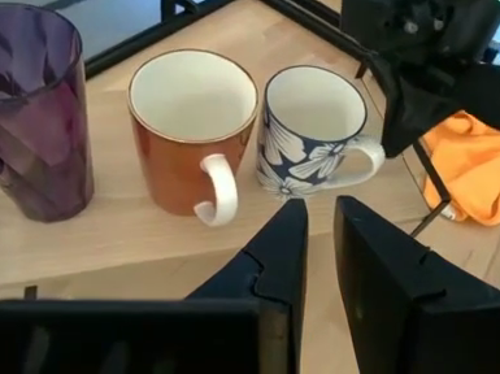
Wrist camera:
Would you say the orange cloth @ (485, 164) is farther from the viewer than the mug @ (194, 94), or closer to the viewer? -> Farther
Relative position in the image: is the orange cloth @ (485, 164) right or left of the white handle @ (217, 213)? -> Right
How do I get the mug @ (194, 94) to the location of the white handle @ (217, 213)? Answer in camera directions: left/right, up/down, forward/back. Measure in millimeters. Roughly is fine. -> 22 millimeters to the right; 84 millimeters down; 32 millimeters back
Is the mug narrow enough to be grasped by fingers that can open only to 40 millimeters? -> No
